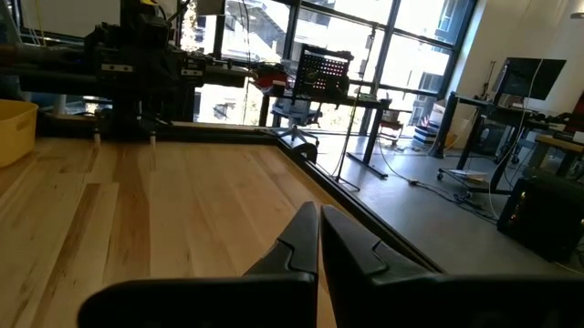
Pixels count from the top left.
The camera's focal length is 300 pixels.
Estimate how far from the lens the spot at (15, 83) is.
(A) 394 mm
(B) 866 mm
(B)
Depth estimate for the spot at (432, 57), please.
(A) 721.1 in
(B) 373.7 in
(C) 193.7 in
(C)
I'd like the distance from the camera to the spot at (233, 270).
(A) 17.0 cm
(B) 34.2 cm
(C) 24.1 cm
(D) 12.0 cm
(B)
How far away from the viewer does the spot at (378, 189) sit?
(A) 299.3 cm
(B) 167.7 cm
(A)
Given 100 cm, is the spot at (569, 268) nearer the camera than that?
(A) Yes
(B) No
(B)
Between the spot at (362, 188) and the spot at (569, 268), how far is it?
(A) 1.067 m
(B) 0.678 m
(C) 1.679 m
(C)
